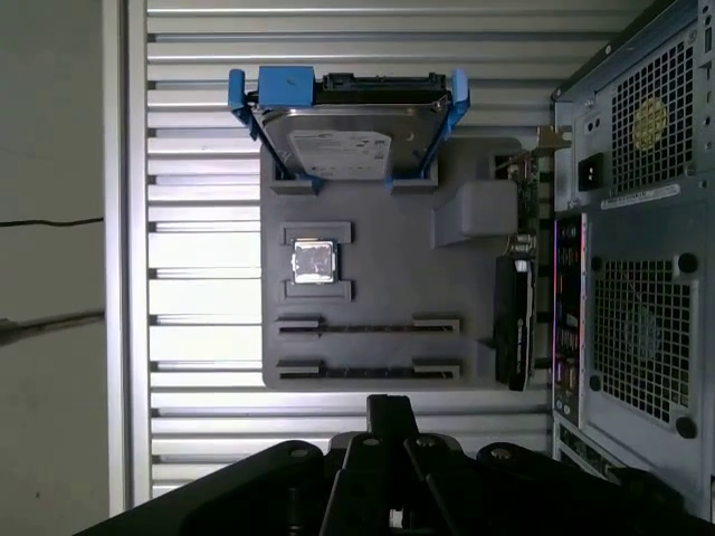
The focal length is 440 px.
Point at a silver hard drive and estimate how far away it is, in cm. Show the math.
Pixel: (352, 139)
Endpoints: (246, 124), (451, 130)
Size in the image = sqrt((451 - 246)^2 + (130 - 124)^2) = 205 px
Actual size: about 11.1 cm
Distance from the camera = focal length * actual size / size in the image = 440 * 11.1 / 205 = 23.8 cm
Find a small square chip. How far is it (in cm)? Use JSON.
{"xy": [314, 262], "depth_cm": 35.0}
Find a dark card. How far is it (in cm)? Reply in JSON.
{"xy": [514, 324], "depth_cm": 29.4}
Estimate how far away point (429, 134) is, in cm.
25.1
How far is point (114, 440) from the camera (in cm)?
36.7
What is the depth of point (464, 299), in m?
0.362
